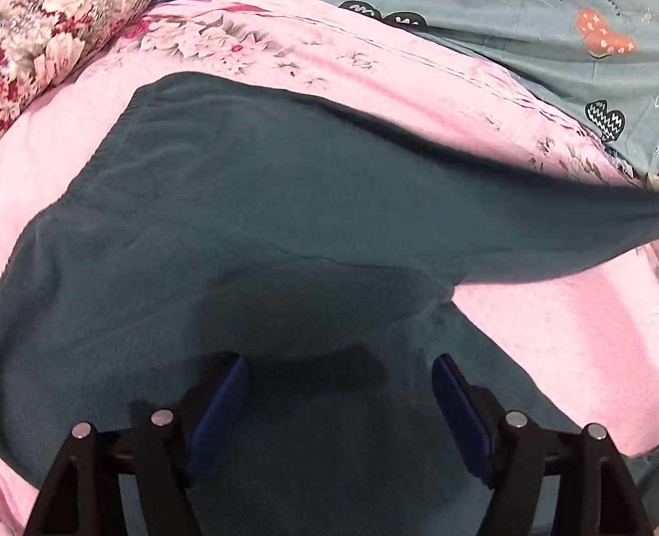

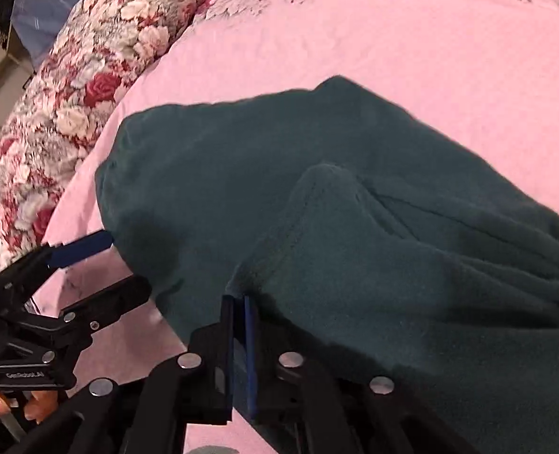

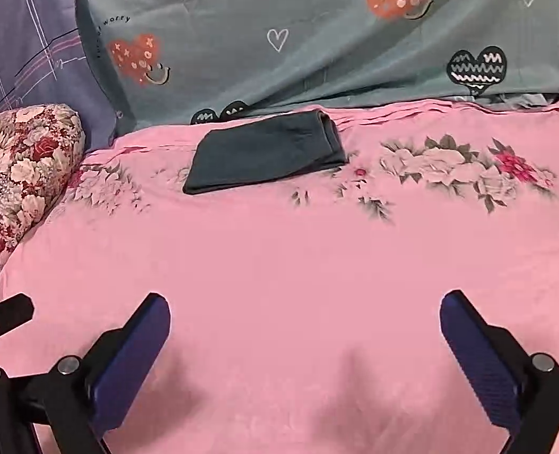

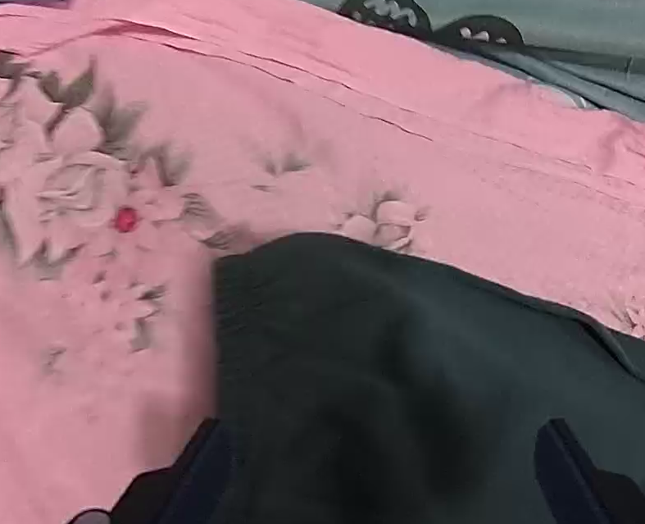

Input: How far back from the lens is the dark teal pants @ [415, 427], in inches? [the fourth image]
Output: Around 9 inches
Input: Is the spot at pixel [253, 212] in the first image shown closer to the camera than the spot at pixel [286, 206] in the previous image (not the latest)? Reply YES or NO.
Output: YES
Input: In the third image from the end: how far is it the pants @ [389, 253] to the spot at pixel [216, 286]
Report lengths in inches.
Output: Around 4 inches
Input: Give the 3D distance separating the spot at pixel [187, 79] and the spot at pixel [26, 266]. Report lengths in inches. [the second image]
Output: Around 12 inches
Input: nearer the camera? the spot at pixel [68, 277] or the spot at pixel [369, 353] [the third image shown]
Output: The spot at pixel [369, 353]
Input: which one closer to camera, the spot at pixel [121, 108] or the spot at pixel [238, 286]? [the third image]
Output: The spot at pixel [238, 286]
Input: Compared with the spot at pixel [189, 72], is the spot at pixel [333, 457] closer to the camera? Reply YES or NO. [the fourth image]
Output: YES
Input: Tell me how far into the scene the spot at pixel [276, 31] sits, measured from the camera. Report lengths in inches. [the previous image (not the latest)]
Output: Around 22 inches
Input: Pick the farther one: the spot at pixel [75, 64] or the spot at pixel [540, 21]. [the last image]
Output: The spot at pixel [540, 21]
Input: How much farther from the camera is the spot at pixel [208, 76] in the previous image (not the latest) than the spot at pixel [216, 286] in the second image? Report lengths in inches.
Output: 19 inches
